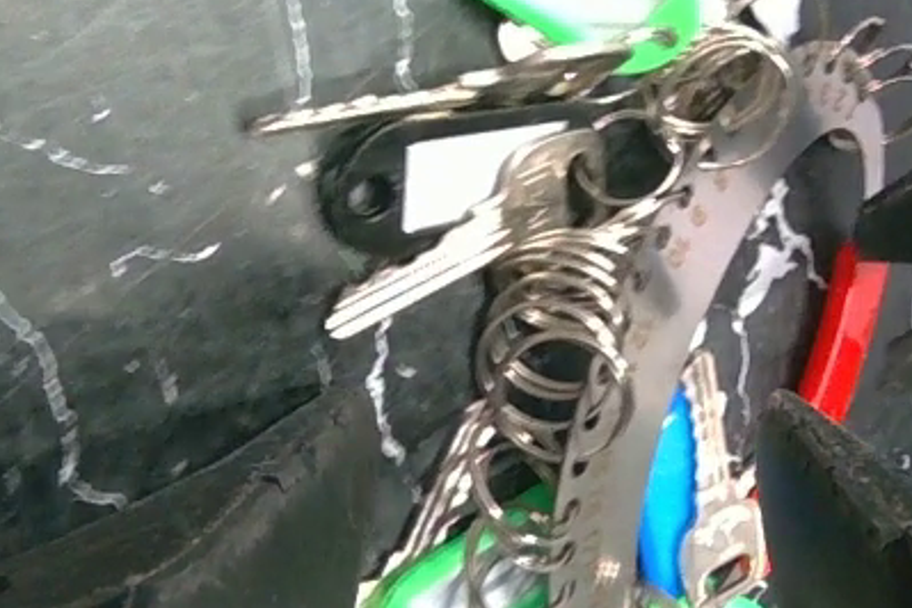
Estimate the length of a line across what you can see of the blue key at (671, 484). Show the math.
Physical size ~ 3.7 cm
Endpoints: (656, 586), (686, 396)
Size in pixels = sqrt((686 - 656)**2 + (586 - 396)**2) = 192 px
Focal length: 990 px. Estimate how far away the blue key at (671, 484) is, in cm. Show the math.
Depth = focal length * physical size / size in pixels = 990 * 3.7 / 192 = 19.1 cm
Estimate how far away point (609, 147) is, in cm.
16.3
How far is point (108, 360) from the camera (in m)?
0.126
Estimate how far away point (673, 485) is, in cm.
19.2
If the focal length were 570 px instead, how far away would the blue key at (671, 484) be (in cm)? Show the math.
Depth = focal length * physical size / size in pixels = 570 * 3.7 / 192 = 11.0 cm
